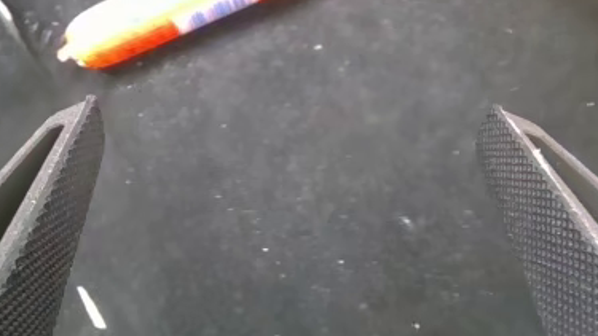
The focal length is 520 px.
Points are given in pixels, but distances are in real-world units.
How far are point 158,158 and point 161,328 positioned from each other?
0.244ft

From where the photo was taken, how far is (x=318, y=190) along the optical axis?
8.85 inches

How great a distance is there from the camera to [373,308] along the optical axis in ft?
0.691

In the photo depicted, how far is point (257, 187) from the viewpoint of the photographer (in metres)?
0.227

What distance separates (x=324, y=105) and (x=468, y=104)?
61 mm

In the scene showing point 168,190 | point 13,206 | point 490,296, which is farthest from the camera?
point 168,190

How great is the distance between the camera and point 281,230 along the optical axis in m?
0.221

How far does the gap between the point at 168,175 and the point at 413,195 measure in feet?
0.352

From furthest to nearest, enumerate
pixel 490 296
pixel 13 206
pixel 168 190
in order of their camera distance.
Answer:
pixel 168 190 → pixel 490 296 → pixel 13 206

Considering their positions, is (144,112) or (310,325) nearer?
(310,325)

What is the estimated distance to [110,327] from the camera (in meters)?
0.216

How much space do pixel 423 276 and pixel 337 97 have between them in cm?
8.4

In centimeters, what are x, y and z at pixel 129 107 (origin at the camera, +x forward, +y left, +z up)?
(24.1, 8.1, 2.9)

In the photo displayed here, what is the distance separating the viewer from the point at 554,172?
105mm

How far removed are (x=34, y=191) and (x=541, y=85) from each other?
0.208 m

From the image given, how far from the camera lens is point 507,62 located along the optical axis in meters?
0.232

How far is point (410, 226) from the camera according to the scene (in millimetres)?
218

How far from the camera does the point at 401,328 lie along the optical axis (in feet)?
0.682

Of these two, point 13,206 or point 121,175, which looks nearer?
point 13,206

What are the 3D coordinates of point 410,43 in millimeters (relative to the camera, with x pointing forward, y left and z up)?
(239, -50, 57)

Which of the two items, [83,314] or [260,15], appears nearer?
[83,314]

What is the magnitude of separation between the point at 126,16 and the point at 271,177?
100 millimetres

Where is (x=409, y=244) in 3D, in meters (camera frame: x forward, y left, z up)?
(0.216, -0.044, -0.031)
